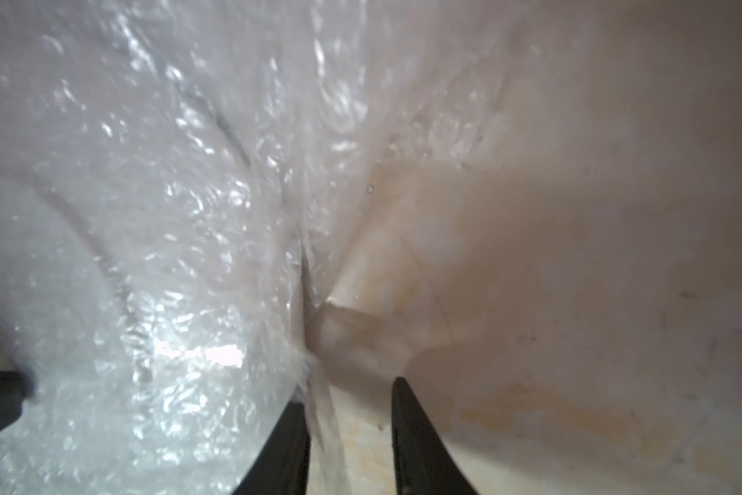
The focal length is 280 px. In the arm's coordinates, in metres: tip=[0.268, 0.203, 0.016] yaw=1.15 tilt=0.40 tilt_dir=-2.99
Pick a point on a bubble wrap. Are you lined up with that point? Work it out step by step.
Bubble wrap: pixel (165, 136)
Going straight down, the gripper lands at: (350, 386)
Gap right in the picture ≈ -0.055 m
Gap up in the picture ≈ 0.082 m
Picture right, in the arm's axes = (cos(yaw), sin(yaw)) = (cos(1.15), sin(1.15)) = (0.408, 0.913)
Picture up, in the arm's axes = (-sin(yaw), cos(yaw)) = (-0.913, 0.408)
Move = gap right × picture right + gap up × picture up = -0.055 × (0.408, 0.913) + 0.082 × (-0.913, 0.408) = (-0.097, -0.017) m
New position = tip + move = (0.268, 0.203) + (-0.097, -0.017) = (0.171, 0.186) m
Distance to move = √((-0.097)² + (-0.017)²) = 0.098 m
Lined up (within 0.02 m)? 0.098 ≥ 0.02, so no
